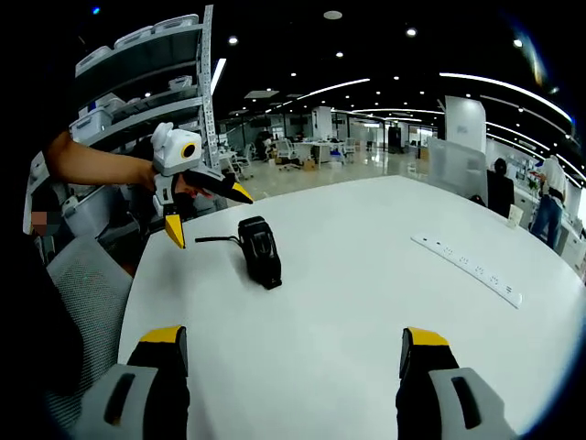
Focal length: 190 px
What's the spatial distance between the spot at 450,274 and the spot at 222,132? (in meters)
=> 6.072 meters
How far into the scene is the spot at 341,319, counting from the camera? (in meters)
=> 0.217 meters
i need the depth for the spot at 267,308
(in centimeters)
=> 24.2 centimeters
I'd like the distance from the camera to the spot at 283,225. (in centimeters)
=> 46.6 centimeters
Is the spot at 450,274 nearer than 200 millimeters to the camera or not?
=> No
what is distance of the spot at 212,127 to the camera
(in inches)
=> 33.6 inches
